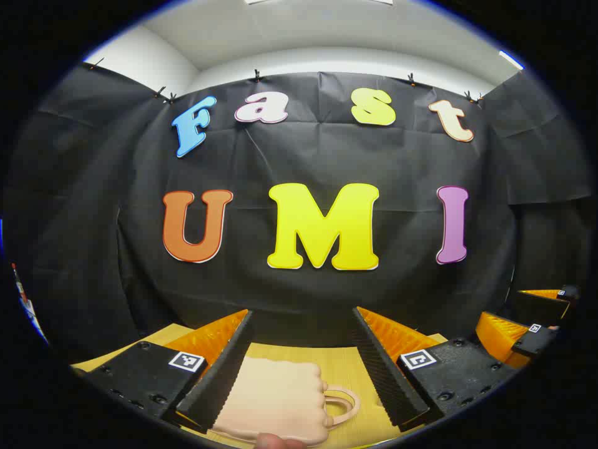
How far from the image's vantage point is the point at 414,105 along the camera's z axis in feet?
1.92

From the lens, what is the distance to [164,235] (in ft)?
2.00

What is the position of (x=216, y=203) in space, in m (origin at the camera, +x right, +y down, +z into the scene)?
(-0.271, -0.078, 0.605)

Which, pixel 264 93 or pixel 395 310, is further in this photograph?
pixel 264 93

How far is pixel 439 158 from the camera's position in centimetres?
55.1

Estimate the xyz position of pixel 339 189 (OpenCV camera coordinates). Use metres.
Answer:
(0.124, -0.122, 0.584)

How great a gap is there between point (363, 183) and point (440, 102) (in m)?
0.64

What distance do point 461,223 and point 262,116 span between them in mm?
845

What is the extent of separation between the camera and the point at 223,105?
64.9 centimetres

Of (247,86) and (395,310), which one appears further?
(247,86)

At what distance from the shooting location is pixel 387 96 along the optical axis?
1.980 ft

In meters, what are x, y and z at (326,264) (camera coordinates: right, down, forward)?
(0.079, 0.132, 0.565)

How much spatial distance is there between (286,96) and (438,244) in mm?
836

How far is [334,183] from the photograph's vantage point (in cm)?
58.7

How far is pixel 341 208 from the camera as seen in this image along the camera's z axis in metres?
0.57

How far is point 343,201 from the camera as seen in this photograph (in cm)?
57.6

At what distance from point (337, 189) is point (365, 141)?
0.23 meters

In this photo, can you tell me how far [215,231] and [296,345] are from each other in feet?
1.68

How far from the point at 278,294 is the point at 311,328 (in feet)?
0.57

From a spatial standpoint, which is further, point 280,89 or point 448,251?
point 280,89

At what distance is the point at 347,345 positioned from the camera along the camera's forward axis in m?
0.55
